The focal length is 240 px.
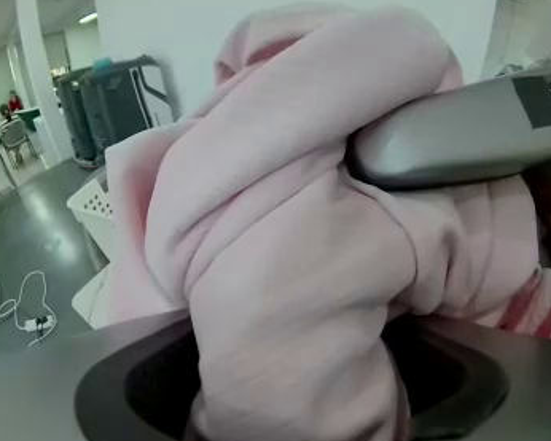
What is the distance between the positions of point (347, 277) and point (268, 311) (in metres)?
0.023

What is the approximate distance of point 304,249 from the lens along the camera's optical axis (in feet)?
0.213

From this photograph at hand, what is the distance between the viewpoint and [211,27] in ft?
4.933

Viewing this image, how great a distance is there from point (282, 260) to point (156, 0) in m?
2.708

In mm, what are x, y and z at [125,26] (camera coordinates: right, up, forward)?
(-1714, 2035, 1910)

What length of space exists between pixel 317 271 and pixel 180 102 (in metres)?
2.590

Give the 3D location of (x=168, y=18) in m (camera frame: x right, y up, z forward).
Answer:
(-1.012, 1.751, 1.619)

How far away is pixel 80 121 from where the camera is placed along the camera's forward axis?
201.9 cm

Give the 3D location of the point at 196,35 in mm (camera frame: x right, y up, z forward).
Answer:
(-690, 1494, 1606)

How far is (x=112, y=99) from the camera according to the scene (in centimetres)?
160.4

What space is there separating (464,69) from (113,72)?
2.419 meters

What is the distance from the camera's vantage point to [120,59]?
224.8cm

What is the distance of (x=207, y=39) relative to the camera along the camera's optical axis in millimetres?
1580

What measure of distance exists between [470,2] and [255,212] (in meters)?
1.571

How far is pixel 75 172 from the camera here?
7.785ft

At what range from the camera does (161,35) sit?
1768 mm

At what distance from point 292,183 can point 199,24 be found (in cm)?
221.7

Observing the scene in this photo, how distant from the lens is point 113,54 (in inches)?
88.87
